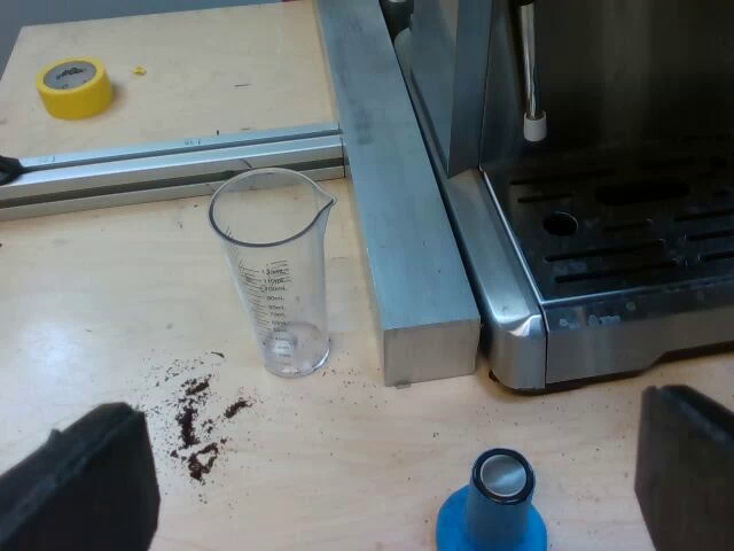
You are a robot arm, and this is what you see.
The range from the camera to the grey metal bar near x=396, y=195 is 418 millimeters.
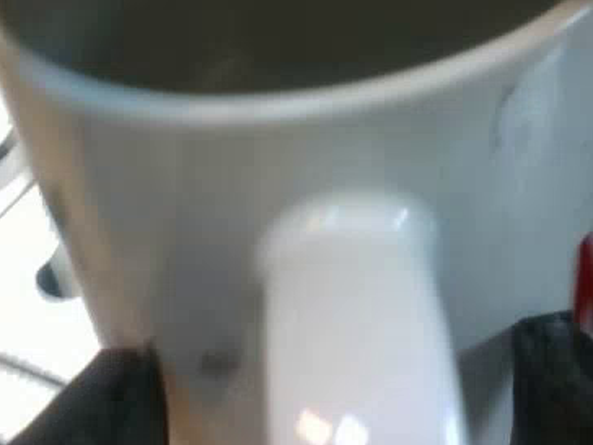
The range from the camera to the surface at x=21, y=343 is 214 millimeters.
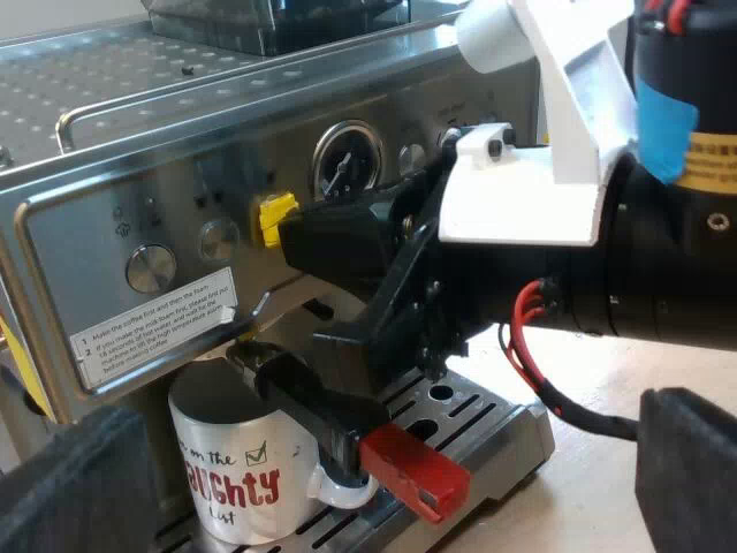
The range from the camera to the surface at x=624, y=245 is 210 millimeters.
